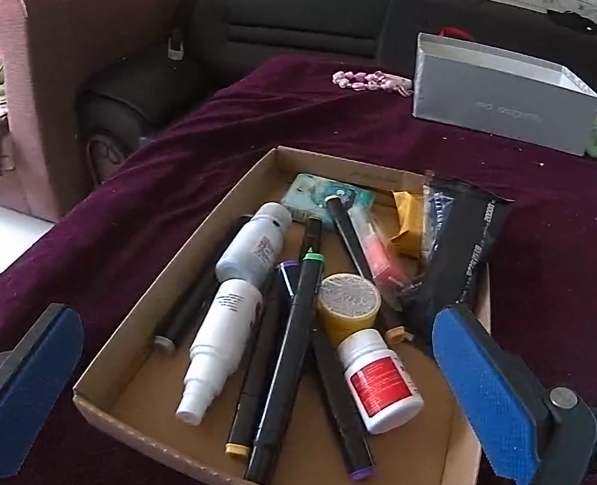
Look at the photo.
- What's the depth to the surface at 105,192? Reply in plain English.
- About 36.1 cm from the camera.
- Tell me the distance from the viewpoint to the surface at 388,135. Reply in plain English.
- Roughly 50.8 cm.
- Which is closer to the camera if you compare the surface at 475,464 and the surface at 516,316? Reply in plain English.
- The surface at 475,464 is nearer.
- How far from the camera would you say the surface at 312,155 is? Reply in plain English.
- Approximately 38.5 cm.
